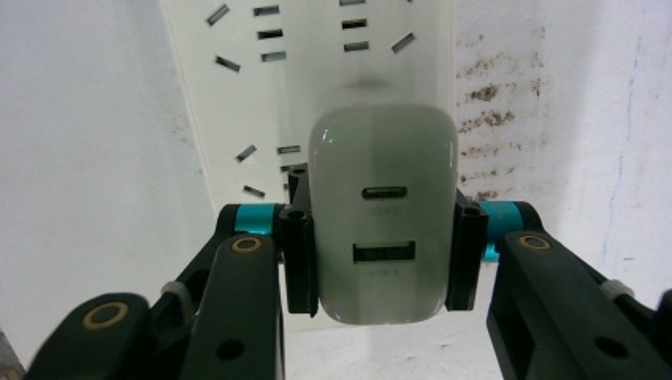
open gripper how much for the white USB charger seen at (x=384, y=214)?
Roughly 0.032 m.
